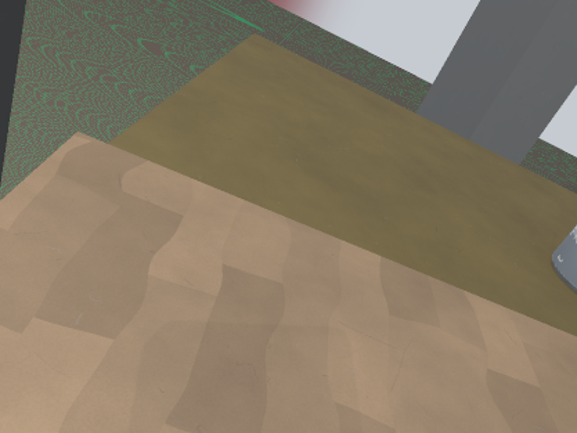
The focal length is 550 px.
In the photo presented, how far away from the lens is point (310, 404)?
0.697 feet

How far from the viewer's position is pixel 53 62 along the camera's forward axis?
1989mm

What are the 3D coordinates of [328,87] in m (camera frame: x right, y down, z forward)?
(0.043, -0.135, 0.597)

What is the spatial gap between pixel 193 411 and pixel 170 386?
0.041 ft

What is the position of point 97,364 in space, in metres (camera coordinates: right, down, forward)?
(-0.066, 0.051, 0.190)

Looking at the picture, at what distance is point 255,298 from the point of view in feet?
0.832

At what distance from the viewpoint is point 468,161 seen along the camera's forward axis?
1.940ft

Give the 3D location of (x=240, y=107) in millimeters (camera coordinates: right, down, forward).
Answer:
(-38, -86, 448)

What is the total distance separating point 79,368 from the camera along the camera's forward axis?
0.185 m

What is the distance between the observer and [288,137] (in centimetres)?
43.8

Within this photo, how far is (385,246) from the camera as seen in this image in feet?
1.160

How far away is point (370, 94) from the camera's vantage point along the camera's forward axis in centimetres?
64.5

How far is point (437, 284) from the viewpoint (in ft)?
1.099
